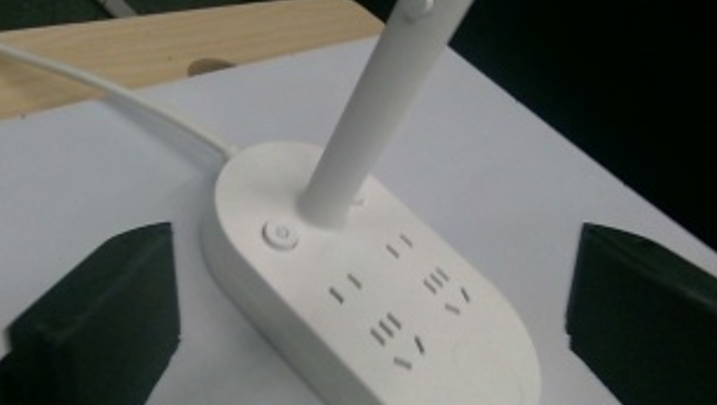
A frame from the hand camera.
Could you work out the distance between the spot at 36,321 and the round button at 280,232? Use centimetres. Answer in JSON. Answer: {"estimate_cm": 16.1}
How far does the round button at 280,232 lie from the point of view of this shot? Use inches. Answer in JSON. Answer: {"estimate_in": 8.7}
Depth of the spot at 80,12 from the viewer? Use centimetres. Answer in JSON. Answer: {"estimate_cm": 148.3}
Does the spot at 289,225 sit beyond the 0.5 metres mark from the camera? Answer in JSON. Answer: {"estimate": false}
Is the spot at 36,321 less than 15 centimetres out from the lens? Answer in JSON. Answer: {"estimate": true}
